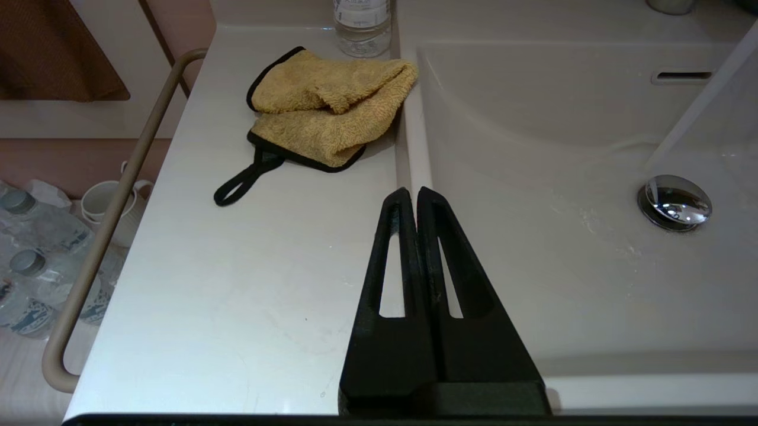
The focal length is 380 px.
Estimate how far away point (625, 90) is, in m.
0.430
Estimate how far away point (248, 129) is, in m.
0.377
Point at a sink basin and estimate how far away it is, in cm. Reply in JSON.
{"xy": [630, 294], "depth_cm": 34.4}
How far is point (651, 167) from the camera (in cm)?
44.1
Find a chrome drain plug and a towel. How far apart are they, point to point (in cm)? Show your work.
Chrome drain plug: pixel (672, 200), depth ≈ 39.2 cm
Towel: pixel (327, 102), depth ≈ 32.2 cm
Offset across the image ≈ 35.5 cm
Depth offset = 39.2 - 32.2 = 7.0 cm
Total distance = √(offset across the image² + depth offset²) = √(35.5² + 7.0²) = 36.2 cm
